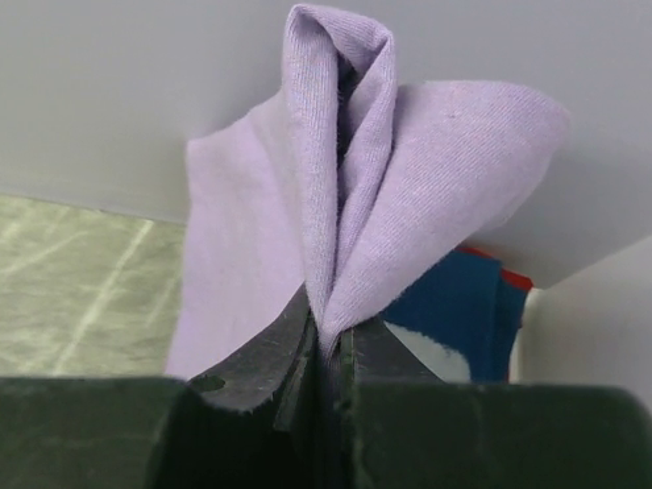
Between the lavender tee at 423,174 and the navy tee at 462,298, the lens is nearest to the lavender tee.
Between the spot at pixel 177,261 and the lavender tee at 423,174, the distance is 36.2 centimetres.
The spot at pixel 116,70 and the spot at pixel 360,143 are 20.5 centimetres apart.
